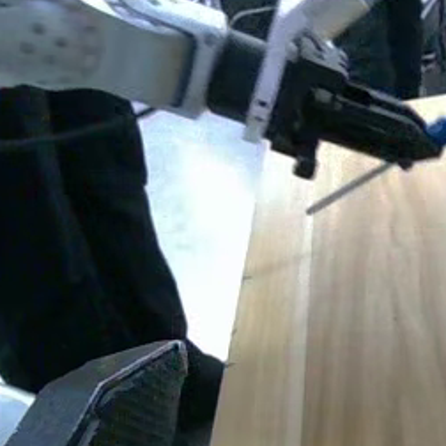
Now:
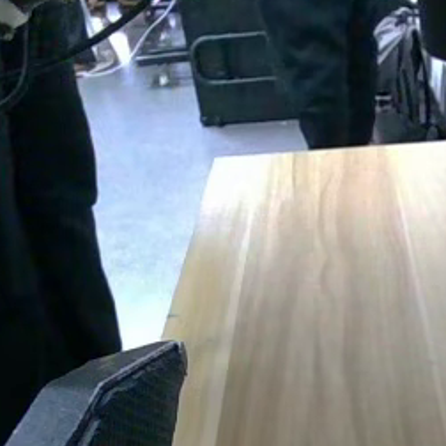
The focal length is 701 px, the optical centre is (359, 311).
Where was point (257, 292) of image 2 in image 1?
[328, 249]
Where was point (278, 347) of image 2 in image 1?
[355, 301]
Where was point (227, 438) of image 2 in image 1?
[314, 391]
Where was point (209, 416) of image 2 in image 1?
[294, 372]
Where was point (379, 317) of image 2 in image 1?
out of view
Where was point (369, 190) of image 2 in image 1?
hidden
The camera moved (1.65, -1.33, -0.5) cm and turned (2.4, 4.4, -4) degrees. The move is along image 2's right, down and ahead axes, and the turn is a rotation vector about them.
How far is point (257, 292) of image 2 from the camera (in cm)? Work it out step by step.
In image 1: (328, 249)
Lens distortion: small
With the camera's turn undone = (328, 249) rotated by (-2.4, -4.4, 4) degrees = (277, 274)
Parallax in x = 277 - 257 = 20 px
Pixels from centre = 277 - 359 = -82 px
Depth = (focal length * move right - pixels from centre * move ahead) / parallax = (701 * 1.65 - (-82) * (-0.5)) / 20 = (1156.65 - 41) / 20 = 1115.65 / 20 = 55.8 cm
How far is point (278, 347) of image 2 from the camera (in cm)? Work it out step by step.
In image 1: (355, 301)
Lens distortion: small
With the camera's turn undone = (355, 301) rotated by (-2.4, -4.4, 4) degrees = (301, 328)
Parallax in x = 301 - 278 = 23 px
Pixels from centre = 301 - 359 = -58 px
Depth = (focal length * move right - pixels from centre * move ahead) / parallax = (701 * 1.65 - (-58) * (-0.5)) / 23 = (1156.65 - 29) / 23 = 1127.65 / 23 = 49.0 cm
